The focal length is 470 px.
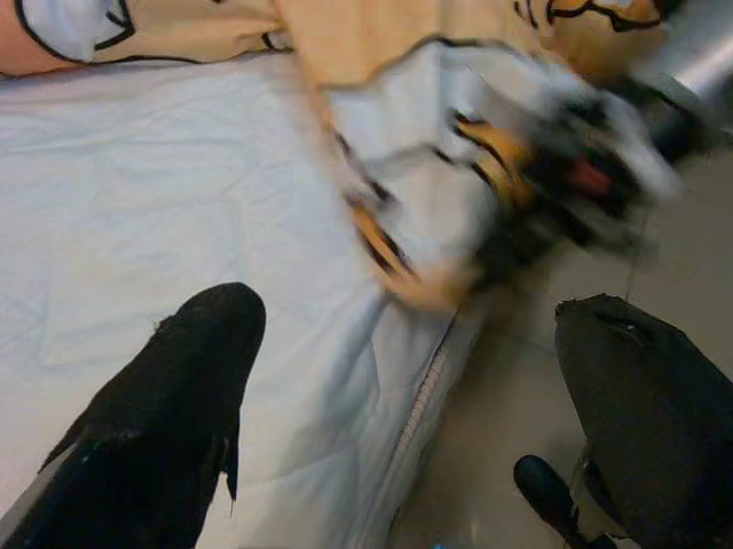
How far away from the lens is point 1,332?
0.876 feet

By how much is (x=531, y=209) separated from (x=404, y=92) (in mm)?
130

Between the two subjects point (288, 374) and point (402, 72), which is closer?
point (288, 374)

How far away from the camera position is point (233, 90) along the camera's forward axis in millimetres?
375

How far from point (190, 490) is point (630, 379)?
69mm

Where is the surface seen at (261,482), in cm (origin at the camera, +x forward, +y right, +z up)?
(23.2, -5.4, -10.3)

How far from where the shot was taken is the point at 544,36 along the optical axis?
41.0cm

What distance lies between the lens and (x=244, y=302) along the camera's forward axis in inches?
3.64

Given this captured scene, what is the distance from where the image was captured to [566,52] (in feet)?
1.406

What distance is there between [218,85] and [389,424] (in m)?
0.297

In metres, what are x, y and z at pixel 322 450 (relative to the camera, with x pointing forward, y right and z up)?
(0.251, -0.026, -0.094)

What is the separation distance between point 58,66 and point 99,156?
4.42 inches

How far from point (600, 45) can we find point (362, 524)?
45.8 cm

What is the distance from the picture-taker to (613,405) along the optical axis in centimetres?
7.7

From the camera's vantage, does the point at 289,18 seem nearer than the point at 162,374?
No

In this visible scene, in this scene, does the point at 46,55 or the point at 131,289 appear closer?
the point at 131,289

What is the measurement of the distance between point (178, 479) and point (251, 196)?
0.274 meters

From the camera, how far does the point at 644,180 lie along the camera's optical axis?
0.203 meters

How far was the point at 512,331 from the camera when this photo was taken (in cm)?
91.8

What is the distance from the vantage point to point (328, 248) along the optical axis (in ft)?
0.977

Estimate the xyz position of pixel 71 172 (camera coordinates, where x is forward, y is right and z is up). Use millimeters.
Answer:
(332, -214, 74)

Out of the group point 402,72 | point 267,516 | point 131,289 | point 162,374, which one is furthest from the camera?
point 402,72

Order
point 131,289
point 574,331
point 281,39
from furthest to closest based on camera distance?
point 281,39, point 131,289, point 574,331
